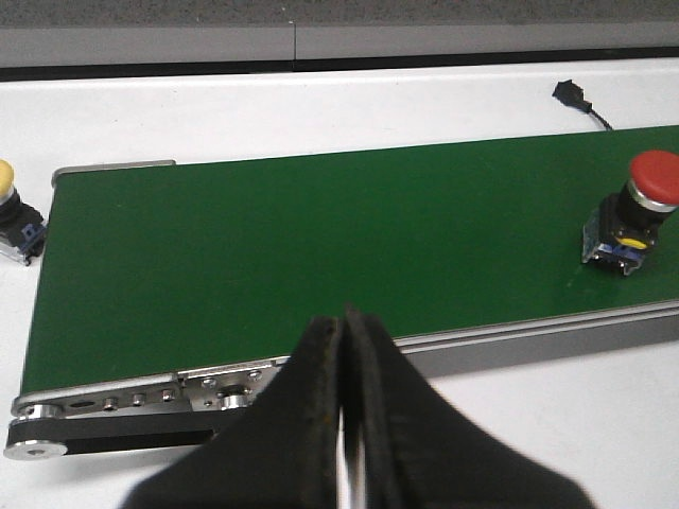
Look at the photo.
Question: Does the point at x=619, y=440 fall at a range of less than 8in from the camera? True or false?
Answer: False

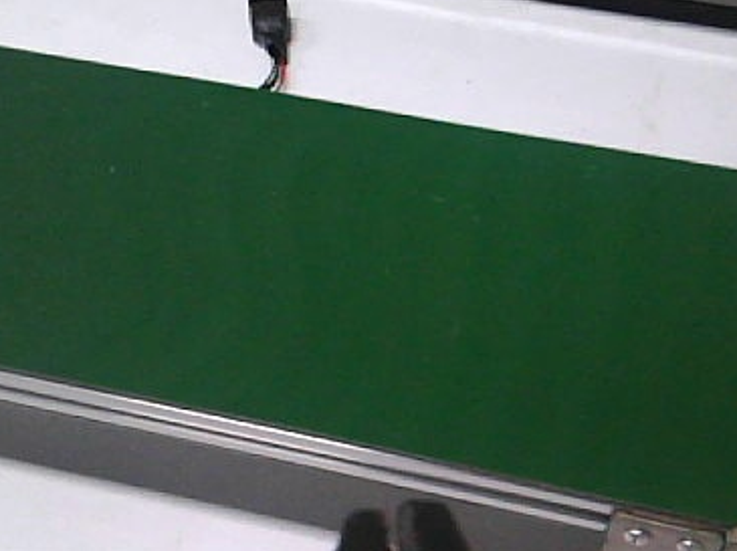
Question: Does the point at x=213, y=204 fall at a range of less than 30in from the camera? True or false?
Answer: True

